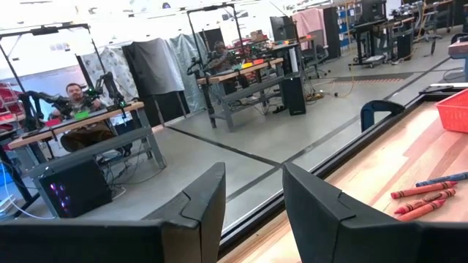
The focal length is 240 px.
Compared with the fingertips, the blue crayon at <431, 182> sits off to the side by 0.279 m right.
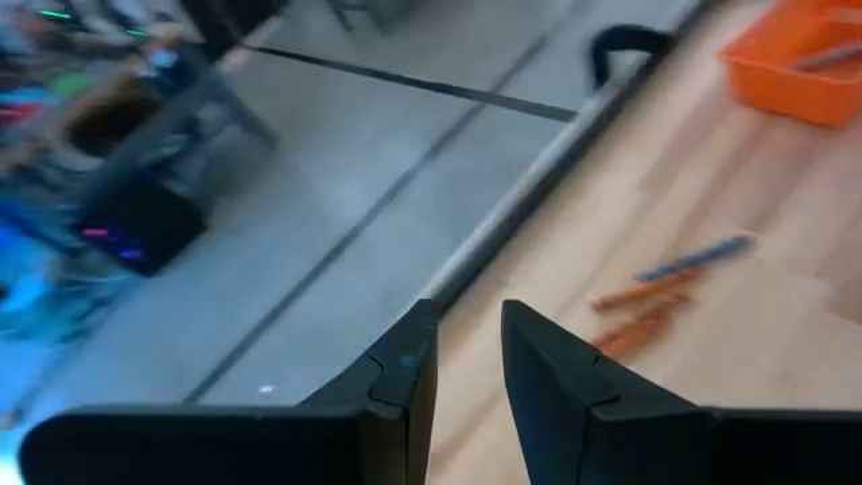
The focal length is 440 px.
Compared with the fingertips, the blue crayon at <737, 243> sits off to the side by 0.230 m right.
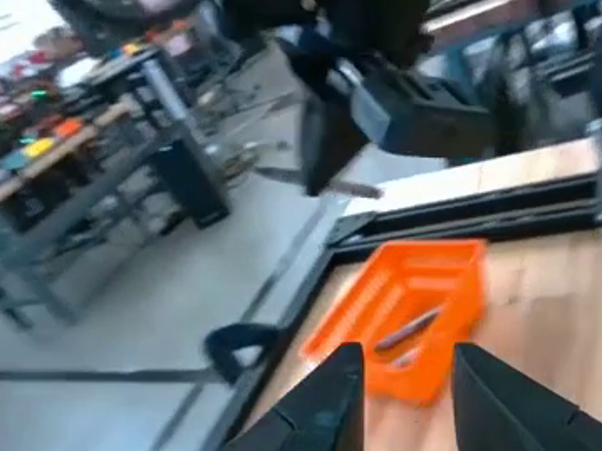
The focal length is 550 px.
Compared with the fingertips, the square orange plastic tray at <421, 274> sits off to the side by 0.045 m right.
